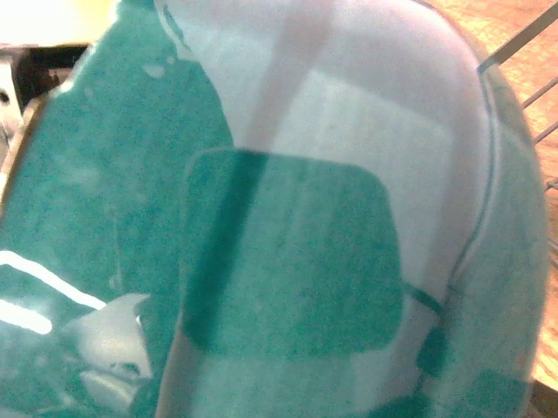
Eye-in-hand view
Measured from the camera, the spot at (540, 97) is 0.277 m away.
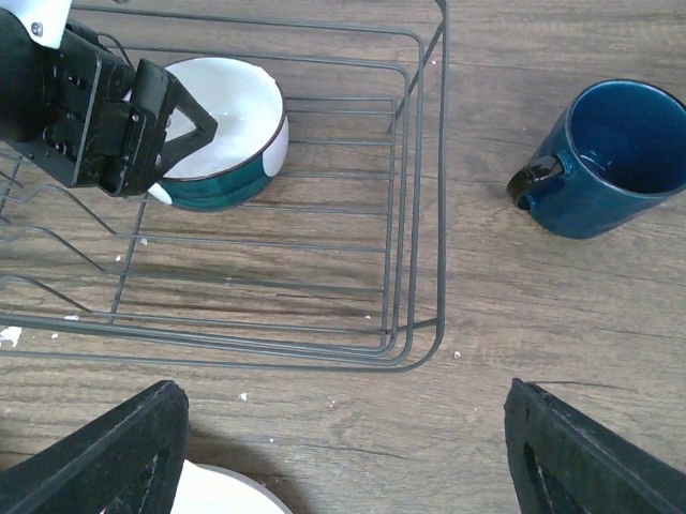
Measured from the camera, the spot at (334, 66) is 0.388 m away.
